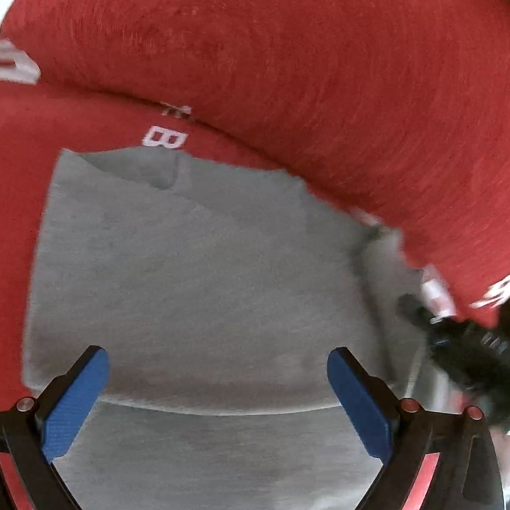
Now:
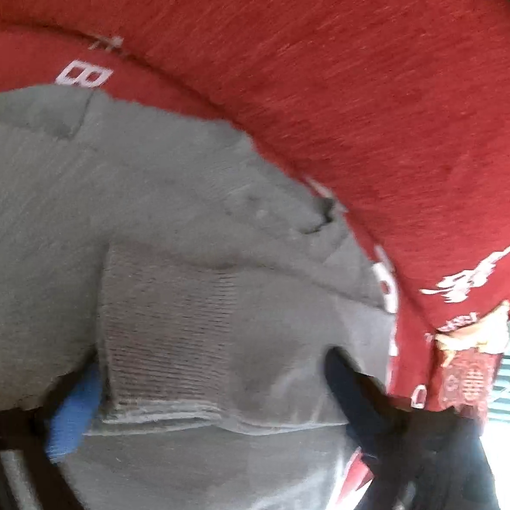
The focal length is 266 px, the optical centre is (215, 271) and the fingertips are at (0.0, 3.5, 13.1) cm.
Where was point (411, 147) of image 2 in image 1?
[430, 168]
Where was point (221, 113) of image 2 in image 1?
[277, 163]
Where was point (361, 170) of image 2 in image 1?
[396, 196]
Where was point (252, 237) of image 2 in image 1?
[312, 262]
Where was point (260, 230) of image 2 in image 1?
[318, 256]
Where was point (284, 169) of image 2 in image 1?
[334, 204]
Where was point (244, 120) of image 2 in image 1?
[297, 167]
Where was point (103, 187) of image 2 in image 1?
[198, 224]
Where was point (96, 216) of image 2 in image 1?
[195, 245]
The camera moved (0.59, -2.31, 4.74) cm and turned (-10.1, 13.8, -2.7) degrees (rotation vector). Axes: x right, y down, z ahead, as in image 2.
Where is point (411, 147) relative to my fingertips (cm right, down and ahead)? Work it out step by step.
In image 1: (430, 168)
Lens distortion: too large to triangulate
Estimated depth ≈ 15.6 cm
Right of the camera ≈ 16.0 cm
Down from the camera ≈ -10.1 cm
From the fingertips = (right, down, depth) − fingertips = (16.0, -10.1, 15.6) − (0.0, 3.5, 13.1) = (16.0, -13.6, 2.5) cm
Between the fingers? no
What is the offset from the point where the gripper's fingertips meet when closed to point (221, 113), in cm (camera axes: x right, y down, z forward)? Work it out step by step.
In image 1: (277, 163)
Lens distortion: too large to triangulate
Estimated depth ≈ 19.2 cm
Right of the camera ≈ 0.4 cm
Down from the camera ≈ -13.0 cm
From the fingertips = (right, down, depth) − fingertips = (0.4, -13.0, 19.2) − (0.0, 3.5, 13.1) = (0.4, -16.5, 6.1) cm
Between the fingers? no
